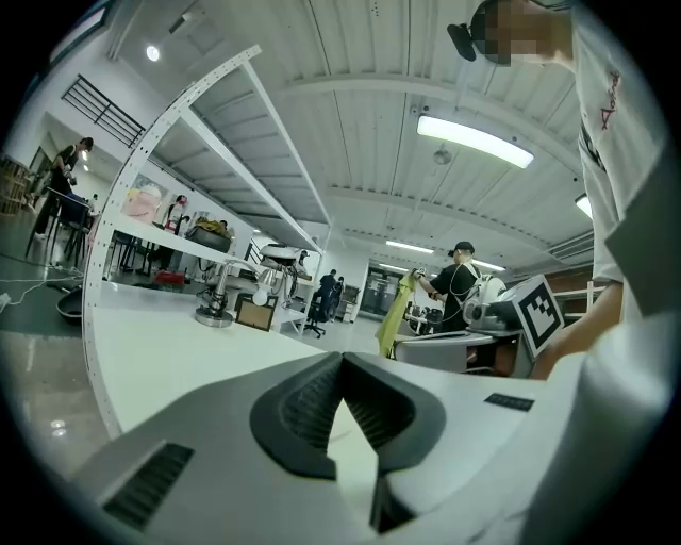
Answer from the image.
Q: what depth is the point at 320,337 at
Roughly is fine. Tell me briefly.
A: 2.9 m, roughly.
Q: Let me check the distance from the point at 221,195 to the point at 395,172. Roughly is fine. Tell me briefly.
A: About 2.2 m, straight-line.
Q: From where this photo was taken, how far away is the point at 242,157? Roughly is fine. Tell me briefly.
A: It's roughly 1.1 m from the lens.
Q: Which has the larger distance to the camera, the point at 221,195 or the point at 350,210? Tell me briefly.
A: My answer is the point at 350,210.
